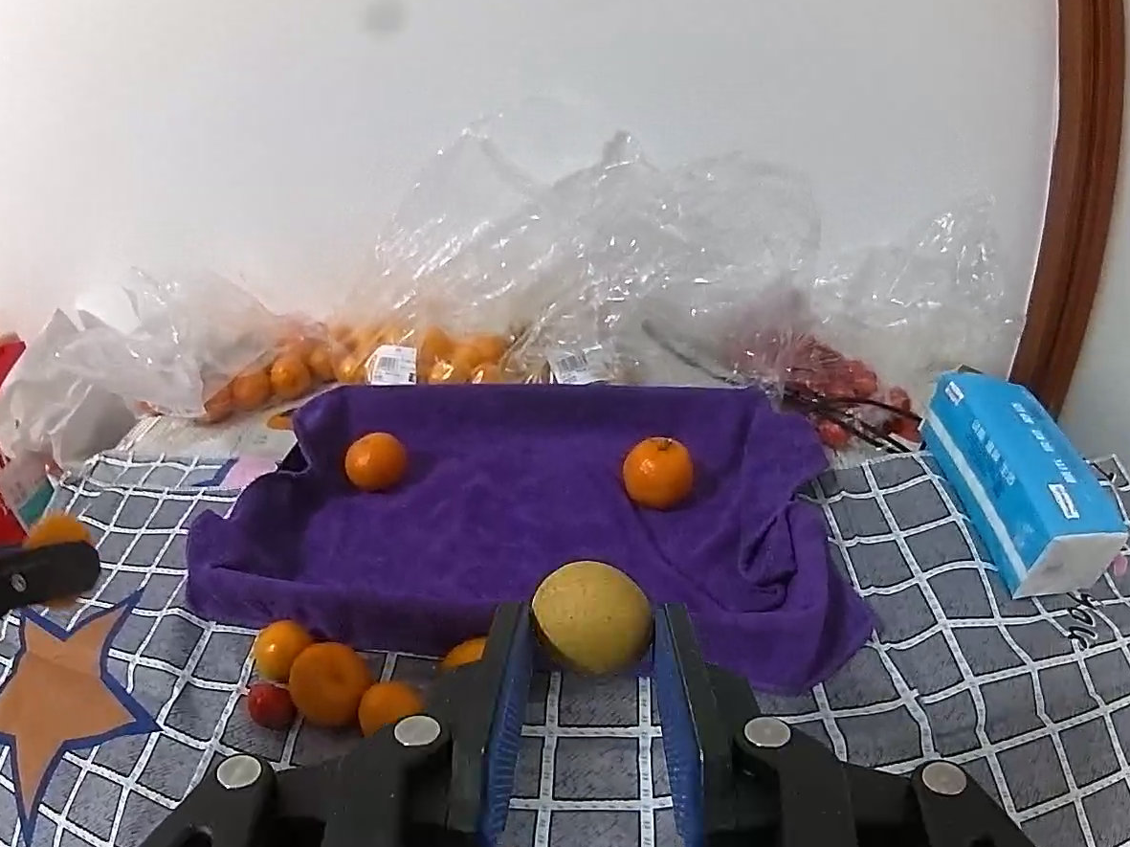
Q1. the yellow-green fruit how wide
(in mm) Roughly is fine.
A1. 25 mm.

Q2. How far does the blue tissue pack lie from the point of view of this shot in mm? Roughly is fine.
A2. 256 mm.

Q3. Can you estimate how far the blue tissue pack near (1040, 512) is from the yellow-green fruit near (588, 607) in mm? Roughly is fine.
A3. 285 mm.

